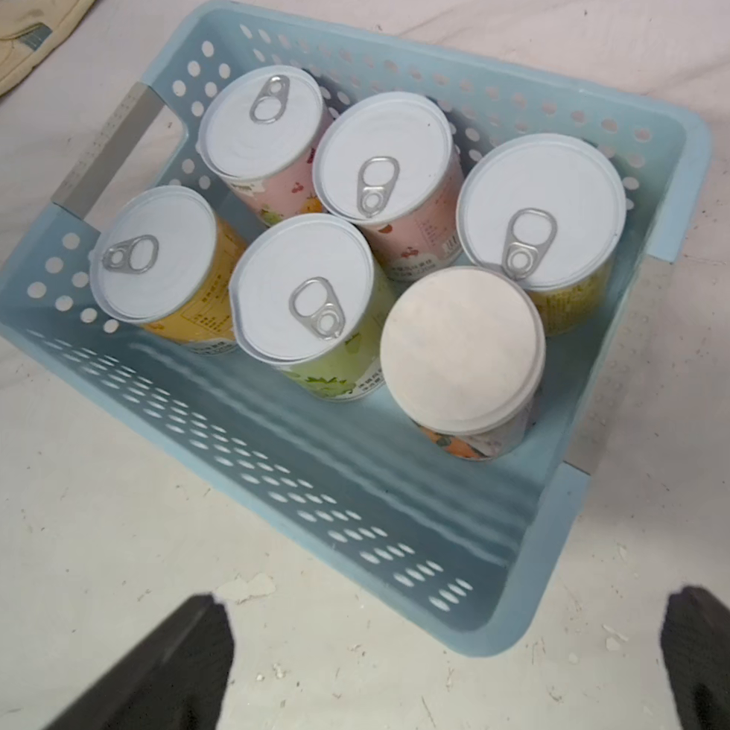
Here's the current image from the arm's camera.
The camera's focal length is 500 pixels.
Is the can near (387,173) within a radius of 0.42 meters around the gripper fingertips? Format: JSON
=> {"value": true}
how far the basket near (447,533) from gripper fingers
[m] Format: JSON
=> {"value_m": 0.159}
